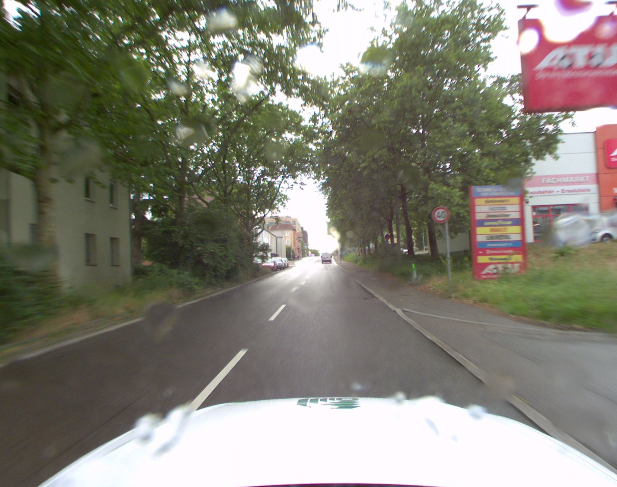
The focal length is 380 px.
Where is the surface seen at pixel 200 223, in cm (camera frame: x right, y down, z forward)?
(-507, -91, 1799)

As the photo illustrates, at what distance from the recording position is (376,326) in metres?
8.02

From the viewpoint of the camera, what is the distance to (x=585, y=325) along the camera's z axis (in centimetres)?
686

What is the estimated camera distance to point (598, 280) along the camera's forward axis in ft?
29.4

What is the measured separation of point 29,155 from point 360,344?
754cm

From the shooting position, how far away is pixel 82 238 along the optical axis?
724 inches

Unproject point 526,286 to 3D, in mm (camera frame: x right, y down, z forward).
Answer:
(5563, 1098, 9325)

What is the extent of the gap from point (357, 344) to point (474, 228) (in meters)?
9.11

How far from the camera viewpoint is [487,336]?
660 cm

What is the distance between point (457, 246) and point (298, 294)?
89.5ft

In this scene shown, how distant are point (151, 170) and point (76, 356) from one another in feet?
33.0

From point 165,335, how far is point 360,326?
405 centimetres

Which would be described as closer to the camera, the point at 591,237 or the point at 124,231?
the point at 591,237

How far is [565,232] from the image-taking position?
20.7 m

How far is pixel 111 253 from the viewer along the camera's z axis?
70.0ft

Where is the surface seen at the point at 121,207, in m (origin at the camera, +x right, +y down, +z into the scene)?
(-10.68, -2.00, 22.13)

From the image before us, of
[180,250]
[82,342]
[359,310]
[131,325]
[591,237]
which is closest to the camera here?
[82,342]

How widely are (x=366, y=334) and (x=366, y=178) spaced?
50.6 feet

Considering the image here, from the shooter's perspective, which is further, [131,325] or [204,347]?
[131,325]

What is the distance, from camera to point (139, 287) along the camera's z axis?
13.2 meters

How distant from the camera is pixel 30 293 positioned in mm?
6733

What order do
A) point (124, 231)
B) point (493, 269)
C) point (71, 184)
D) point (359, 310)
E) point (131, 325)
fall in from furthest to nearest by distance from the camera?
point (124, 231), point (493, 269), point (71, 184), point (359, 310), point (131, 325)

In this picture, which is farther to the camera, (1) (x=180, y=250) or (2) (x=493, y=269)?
(1) (x=180, y=250)
